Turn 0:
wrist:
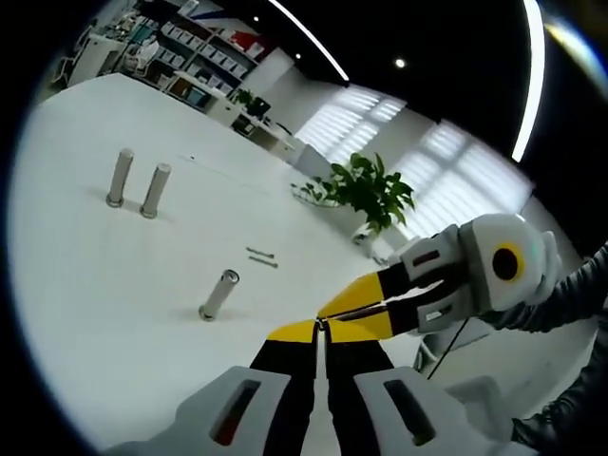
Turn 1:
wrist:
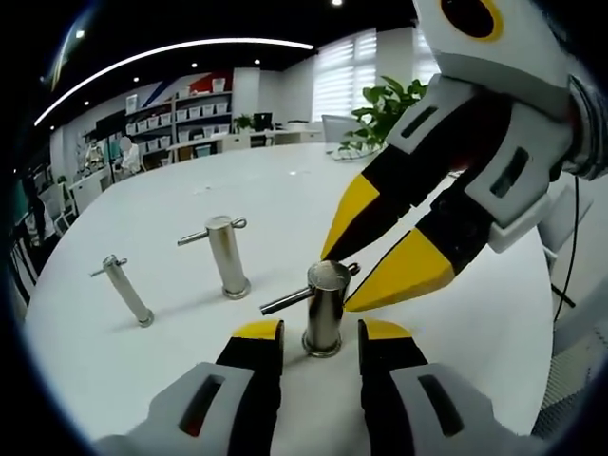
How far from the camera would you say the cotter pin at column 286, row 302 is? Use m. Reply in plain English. 0.081 m or so.
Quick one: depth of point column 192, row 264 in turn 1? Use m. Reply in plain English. 0.178 m from the camera.
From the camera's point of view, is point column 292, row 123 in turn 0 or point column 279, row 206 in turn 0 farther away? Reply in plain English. Point column 292, row 123 in turn 0 is further.
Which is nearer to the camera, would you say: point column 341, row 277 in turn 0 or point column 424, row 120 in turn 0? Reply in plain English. That would be point column 341, row 277 in turn 0.
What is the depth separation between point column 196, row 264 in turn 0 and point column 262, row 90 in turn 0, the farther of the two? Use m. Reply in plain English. Estimated 3.816 m.
